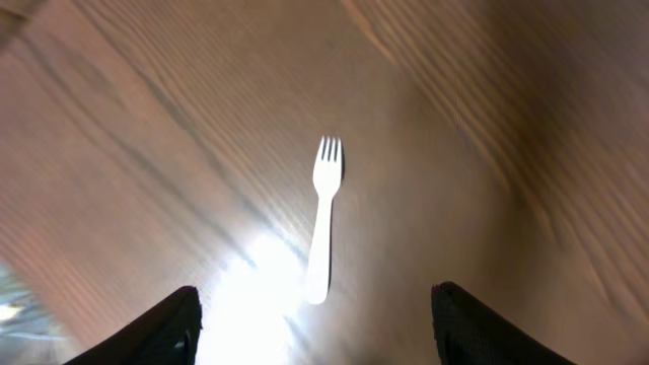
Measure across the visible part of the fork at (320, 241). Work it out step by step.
Actual span ≈ 16.7 cm
Endpoints: (315, 304), (330, 137)
Apparent span = √((330 - 315)² + (304 - 137)²) = 168 px
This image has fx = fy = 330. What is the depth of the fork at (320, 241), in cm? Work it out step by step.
Depth = focal length · actual span / apparent span = 330 · 16.7 / 168 = 32.8 cm
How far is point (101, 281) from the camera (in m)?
0.353
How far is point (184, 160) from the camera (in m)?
0.334
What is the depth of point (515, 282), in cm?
31.3
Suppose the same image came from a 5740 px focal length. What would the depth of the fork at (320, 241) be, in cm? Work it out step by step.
Depth = focal length · actual span / apparent span = 5740 · 16.7 / 168 = 570.6 cm
